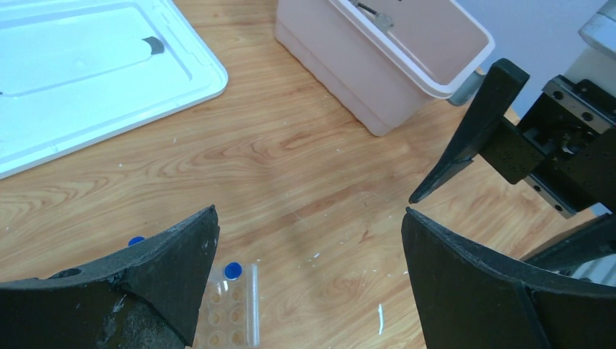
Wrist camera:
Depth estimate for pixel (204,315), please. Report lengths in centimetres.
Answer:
~30.8 cm.
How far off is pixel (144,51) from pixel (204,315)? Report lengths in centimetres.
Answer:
~33.7 cm.
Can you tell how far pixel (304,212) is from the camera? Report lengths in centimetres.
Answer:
~39.7 cm.
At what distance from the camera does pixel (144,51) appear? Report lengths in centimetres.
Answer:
~40.8 cm.
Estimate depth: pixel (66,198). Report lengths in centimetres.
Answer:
~30.9 cm.
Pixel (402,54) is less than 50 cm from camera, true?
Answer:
Yes.
